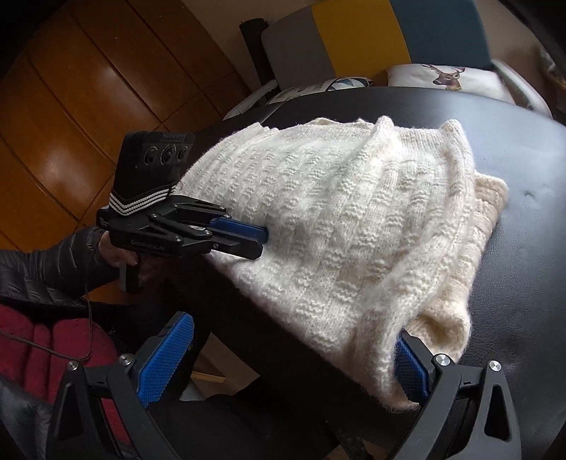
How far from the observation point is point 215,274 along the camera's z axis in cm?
26.2

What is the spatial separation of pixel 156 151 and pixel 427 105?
0.412 m

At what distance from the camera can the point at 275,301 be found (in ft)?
0.536

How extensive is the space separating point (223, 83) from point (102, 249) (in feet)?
5.406

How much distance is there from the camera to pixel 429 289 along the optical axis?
0.096 m

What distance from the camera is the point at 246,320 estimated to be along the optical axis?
0.685 feet

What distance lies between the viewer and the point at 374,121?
0.289 m

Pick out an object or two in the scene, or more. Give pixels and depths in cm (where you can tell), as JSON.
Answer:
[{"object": "deer-print cushion", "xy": [448, 76]}, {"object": "sweater", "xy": [354, 230], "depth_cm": 15.1}, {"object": "red cushion", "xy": [39, 369]}, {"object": "table", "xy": [513, 159]}, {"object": "dark sleeve", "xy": [53, 262]}]

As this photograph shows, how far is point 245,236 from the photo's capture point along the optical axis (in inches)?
6.99

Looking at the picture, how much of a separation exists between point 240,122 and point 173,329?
0.689 metres

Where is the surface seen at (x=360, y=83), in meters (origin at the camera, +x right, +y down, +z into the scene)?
(0.328, -0.700, 0.684)

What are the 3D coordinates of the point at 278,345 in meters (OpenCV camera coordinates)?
(-0.003, 0.085, 0.179)

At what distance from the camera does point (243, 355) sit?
18.9cm

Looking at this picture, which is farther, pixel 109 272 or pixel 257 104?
pixel 257 104

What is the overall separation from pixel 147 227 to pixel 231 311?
12.6 centimetres

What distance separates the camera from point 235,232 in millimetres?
187

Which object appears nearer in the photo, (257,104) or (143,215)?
(143,215)

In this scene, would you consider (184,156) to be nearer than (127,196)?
No
